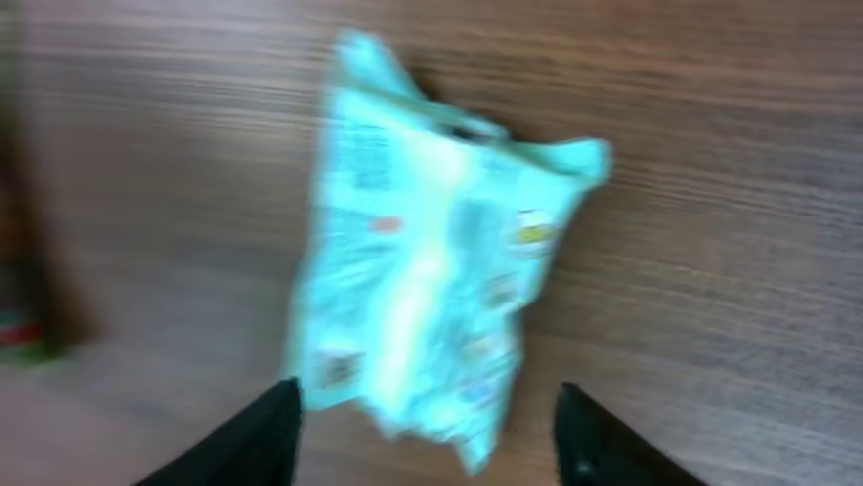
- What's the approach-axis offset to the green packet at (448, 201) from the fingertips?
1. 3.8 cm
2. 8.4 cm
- 1. 3.8 cm
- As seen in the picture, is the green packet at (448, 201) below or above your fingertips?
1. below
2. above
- 2. above
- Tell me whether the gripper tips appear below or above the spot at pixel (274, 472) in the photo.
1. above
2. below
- 1. above
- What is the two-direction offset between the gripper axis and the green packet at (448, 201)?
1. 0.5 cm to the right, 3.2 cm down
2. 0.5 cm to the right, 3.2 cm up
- 2. 0.5 cm to the right, 3.2 cm up
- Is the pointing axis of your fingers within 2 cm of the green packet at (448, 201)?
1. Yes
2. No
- 2. No
